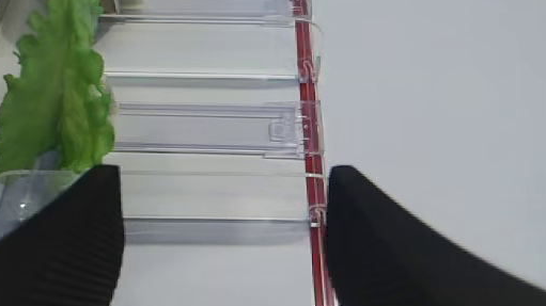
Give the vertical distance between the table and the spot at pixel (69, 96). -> approximately 72 mm
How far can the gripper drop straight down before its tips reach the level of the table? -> approximately 176 mm
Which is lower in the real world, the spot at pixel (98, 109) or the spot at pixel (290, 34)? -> the spot at pixel (290, 34)
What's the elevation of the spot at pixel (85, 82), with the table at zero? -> approximately 91 mm
